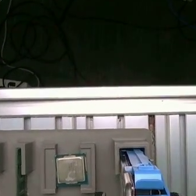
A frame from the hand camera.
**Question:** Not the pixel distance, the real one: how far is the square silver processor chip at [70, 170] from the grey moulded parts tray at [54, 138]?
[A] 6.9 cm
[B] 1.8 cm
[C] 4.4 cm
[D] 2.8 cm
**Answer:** [C] 4.4 cm

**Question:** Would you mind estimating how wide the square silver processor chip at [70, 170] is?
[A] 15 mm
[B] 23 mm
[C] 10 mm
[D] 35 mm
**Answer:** [D] 35 mm

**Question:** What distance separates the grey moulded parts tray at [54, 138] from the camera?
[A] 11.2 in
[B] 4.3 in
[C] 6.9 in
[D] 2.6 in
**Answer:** [A] 11.2 in

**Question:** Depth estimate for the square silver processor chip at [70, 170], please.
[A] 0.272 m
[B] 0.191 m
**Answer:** [A] 0.272 m

